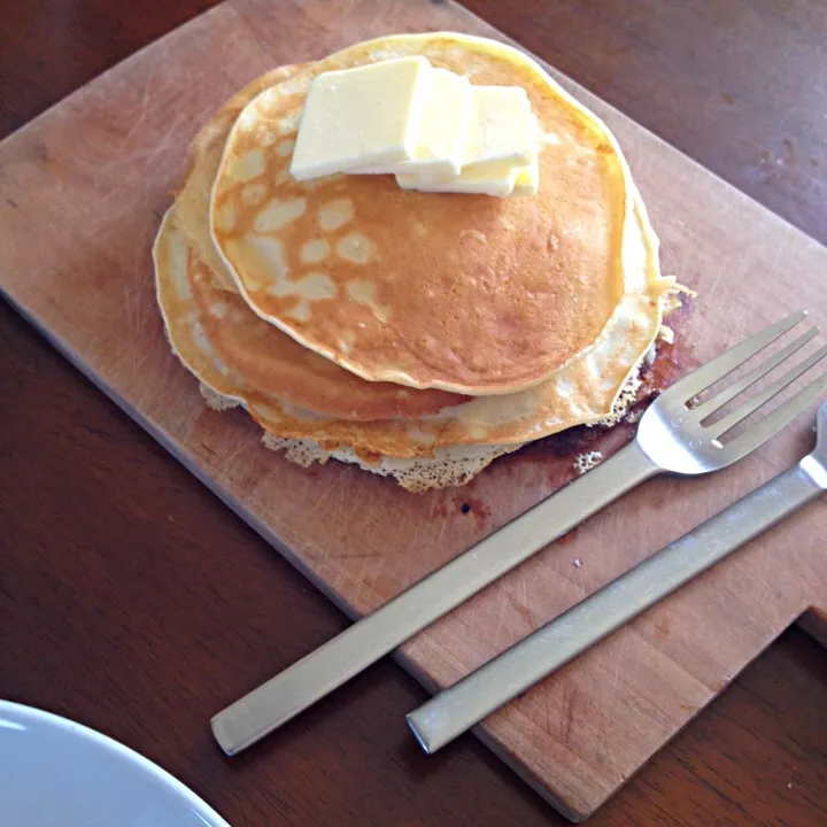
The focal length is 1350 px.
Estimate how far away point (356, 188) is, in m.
0.386
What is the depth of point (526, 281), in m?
0.384
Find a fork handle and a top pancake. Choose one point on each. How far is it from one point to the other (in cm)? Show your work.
Fork handle: at (425, 602), depth: about 36.9 cm
Top pancake: at (427, 244), depth: about 38.1 cm
Offset across the image: about 9.9 cm
Depth offset = 38.1 - 36.9 = 1.2 cm
Distance = sqrt(offset across the image^2 + depth offset^2) = sqrt(9.9^2 + 1.2^2) = 10.0 cm
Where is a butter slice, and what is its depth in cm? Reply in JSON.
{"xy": [481, 180], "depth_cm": 37.9}
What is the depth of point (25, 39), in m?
0.482
